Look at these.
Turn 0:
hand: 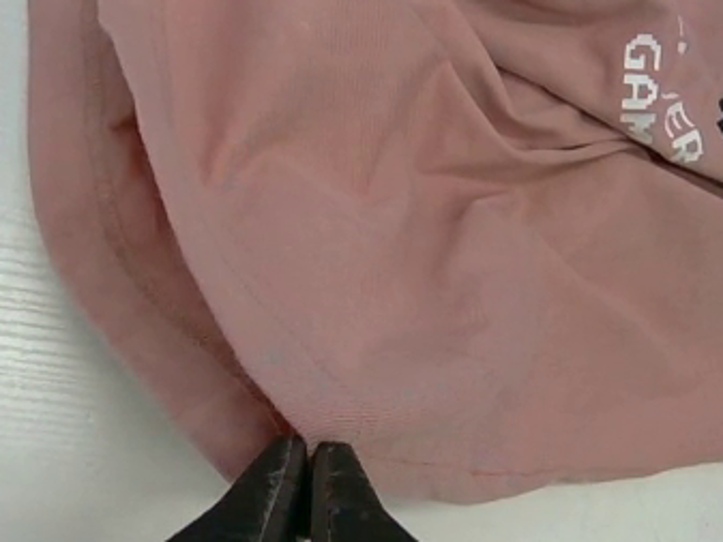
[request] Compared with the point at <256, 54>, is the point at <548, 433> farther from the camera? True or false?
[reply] true
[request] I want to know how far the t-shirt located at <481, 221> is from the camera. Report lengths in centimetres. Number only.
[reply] 30.0
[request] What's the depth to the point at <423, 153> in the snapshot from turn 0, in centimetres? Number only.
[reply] 29.5
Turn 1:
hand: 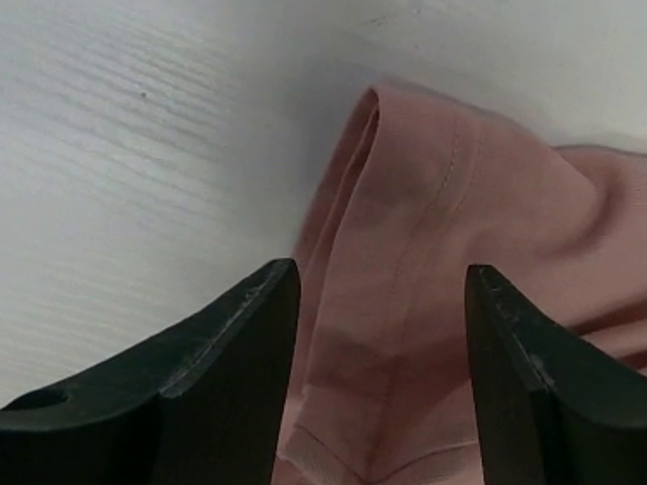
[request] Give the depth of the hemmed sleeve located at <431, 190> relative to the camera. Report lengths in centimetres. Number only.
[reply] 16.9
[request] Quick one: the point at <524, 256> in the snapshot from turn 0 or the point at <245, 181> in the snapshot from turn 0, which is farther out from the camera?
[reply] point at <524, 256> in the snapshot from turn 0
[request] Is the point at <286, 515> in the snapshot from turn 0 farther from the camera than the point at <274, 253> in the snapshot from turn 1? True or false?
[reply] false
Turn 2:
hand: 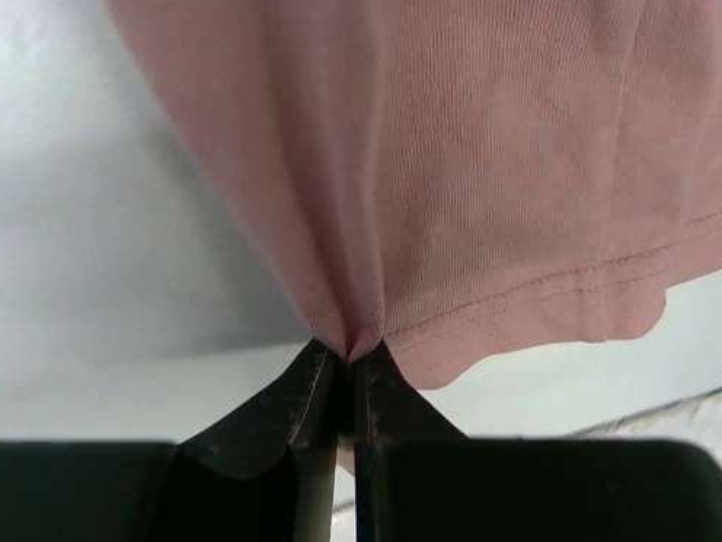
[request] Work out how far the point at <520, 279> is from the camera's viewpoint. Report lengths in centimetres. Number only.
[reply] 15.1
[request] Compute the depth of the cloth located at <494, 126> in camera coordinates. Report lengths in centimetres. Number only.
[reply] 12.0
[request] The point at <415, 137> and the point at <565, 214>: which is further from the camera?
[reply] point at <565, 214>
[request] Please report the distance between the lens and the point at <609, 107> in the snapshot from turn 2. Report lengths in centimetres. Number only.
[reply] 12.5
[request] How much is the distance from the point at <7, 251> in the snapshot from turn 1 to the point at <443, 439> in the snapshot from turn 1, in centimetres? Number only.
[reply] 12.8
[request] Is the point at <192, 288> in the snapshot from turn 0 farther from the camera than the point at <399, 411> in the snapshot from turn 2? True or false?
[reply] true
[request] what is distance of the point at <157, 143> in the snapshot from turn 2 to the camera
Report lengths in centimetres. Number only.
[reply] 10.6
